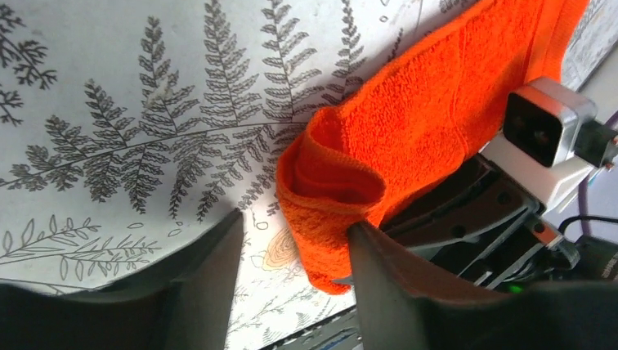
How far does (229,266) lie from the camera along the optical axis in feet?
0.38

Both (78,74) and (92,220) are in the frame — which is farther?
(92,220)

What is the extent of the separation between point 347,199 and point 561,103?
0.15 metres

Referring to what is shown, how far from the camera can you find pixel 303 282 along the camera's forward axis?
24.7cm

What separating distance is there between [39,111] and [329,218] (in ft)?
0.31

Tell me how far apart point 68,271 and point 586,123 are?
0.26 m

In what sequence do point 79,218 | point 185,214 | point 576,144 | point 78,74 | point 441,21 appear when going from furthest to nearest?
point 576,144 → point 441,21 → point 185,214 → point 79,218 → point 78,74

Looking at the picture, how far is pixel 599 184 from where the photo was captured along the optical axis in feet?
1.87

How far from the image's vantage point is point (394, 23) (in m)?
0.14

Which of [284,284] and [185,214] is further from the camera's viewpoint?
[284,284]

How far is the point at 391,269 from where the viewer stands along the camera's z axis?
0.09 metres

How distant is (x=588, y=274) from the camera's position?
23.8 centimetres

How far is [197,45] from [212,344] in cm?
8.0

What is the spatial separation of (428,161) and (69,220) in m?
0.17

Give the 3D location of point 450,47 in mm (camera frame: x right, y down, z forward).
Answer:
(66, -59, 163)

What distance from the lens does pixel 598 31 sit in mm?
373

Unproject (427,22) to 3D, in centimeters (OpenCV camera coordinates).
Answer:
(5.3, -6.8, 15.8)

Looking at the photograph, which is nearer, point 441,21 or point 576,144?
point 441,21

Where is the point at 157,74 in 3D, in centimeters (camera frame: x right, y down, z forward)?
(-4.0, -2.6, 9.1)

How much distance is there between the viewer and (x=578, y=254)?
9.57 inches

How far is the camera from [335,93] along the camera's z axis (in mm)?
144

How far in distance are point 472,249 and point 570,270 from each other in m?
0.08

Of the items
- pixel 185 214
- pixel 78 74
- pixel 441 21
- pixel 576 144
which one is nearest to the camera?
pixel 78 74
